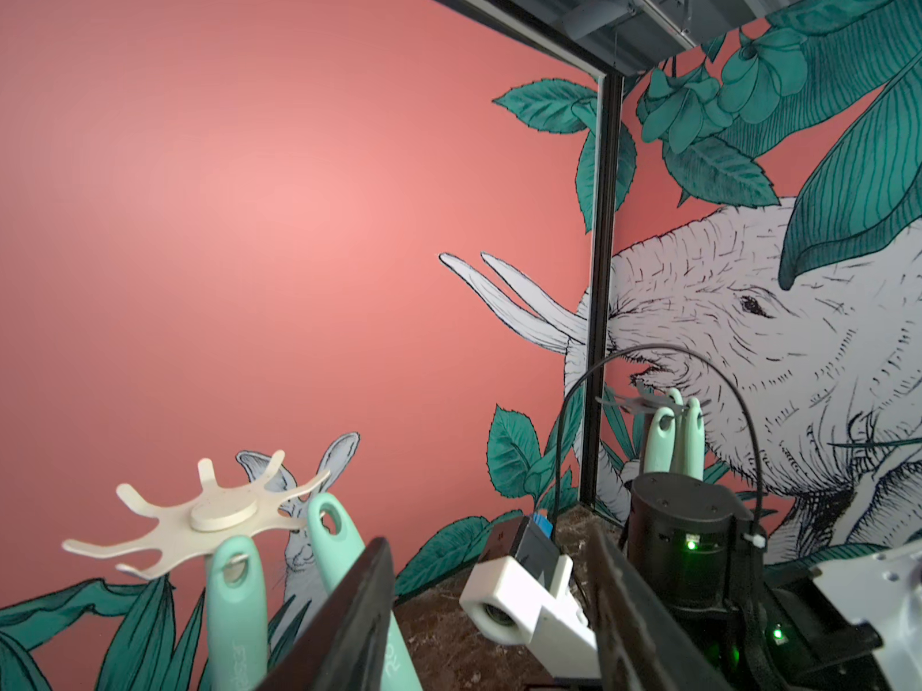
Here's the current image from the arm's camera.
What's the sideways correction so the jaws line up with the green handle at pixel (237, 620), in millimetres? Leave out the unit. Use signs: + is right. -100
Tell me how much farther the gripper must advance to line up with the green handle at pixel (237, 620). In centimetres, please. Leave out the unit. 2.8
